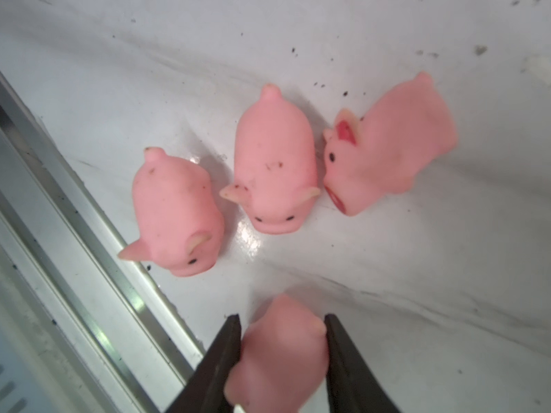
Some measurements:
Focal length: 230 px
(1) Who's farther from the camera here, the spot at pixel x=124, y=360 or the spot at pixel x=417, y=276? Format: JSON
Solution: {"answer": "spot at pixel x=124, y=360"}
(2) If I'm looking through this camera, how far away is the spot at pixel x=84, y=351 (centimeters)? Format: JSON
Solution: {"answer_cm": 12.8}
(3) please estimate depth for the spot at pixel x=130, y=242
[centimeters] Format: JSON
Solution: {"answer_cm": 11.7}
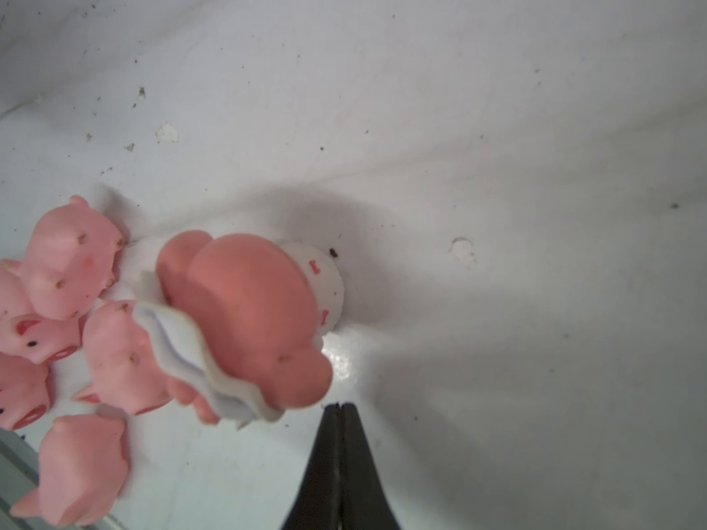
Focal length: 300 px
(4) Who's farther from the camera here, the spot at pixel x=247, y=372 or the spot at pixel x=675, y=205? Format: JSON
Solution: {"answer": "spot at pixel x=675, y=205"}
(5) If I'm looking through this camera, how far away is the spot at pixel x=534, y=449 (centimeters)? Format: JSON
Solution: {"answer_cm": 10.2}
(6) please estimate depth for the spot at pixel x=610, y=282
[centimeters] Format: JSON
Solution: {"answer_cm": 9.5}
